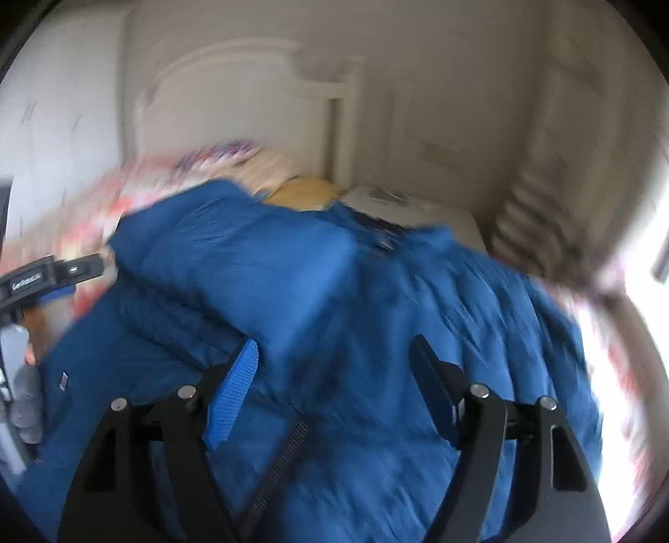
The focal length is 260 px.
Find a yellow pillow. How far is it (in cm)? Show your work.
Pixel: (305, 194)
Edges: (273, 192), (340, 194)
Size in pixels = √((340 - 273)² + (194 - 192)²) = 67 px
Actual size ≈ 25.6 cm
Distance = focal length · actual size / size in pixels = 260 · 25.6 / 67 = 99.3 cm
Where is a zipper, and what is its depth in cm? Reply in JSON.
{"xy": [281, 468], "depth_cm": 11.1}
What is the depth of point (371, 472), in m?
0.110
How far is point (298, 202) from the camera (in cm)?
85.3
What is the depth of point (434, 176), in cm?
93.8
